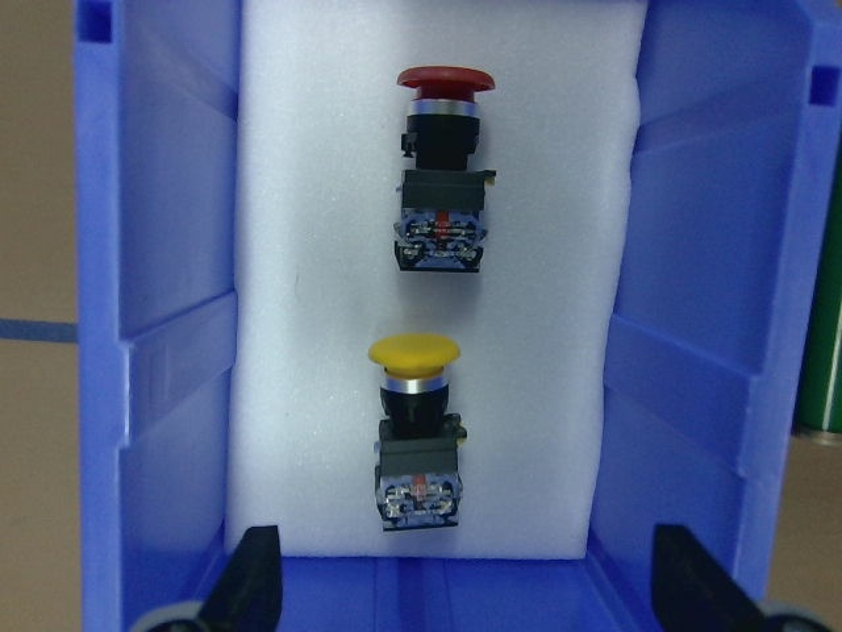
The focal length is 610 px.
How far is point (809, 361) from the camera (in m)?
0.26
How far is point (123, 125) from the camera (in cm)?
15.8
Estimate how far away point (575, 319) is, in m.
0.28
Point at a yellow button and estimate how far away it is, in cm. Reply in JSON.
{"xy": [413, 356], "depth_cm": 24.9}
